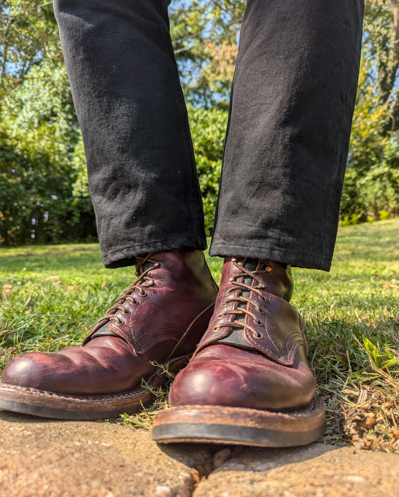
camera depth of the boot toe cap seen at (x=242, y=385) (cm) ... 49.0
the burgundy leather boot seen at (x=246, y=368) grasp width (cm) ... 9.6
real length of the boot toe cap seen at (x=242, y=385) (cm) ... 10.7
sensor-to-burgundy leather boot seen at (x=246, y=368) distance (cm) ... 50.3
